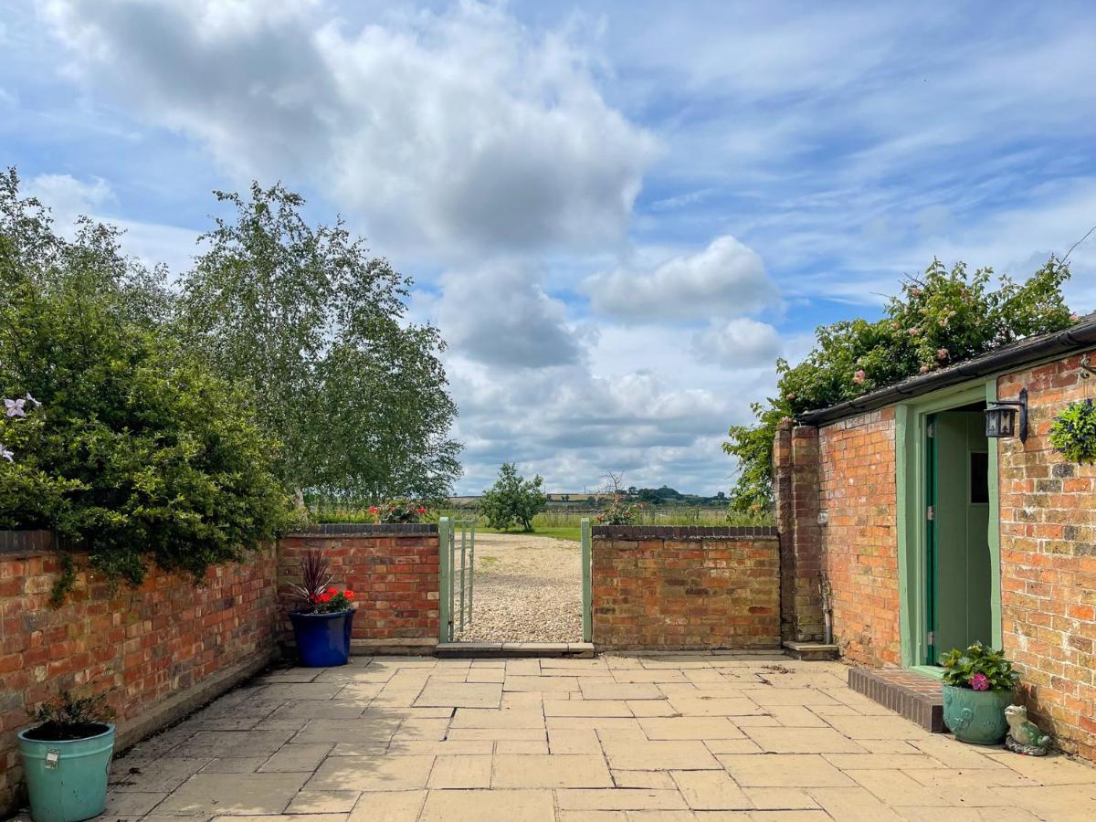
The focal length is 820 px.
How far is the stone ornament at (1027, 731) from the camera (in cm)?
446.1
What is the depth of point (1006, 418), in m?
4.82
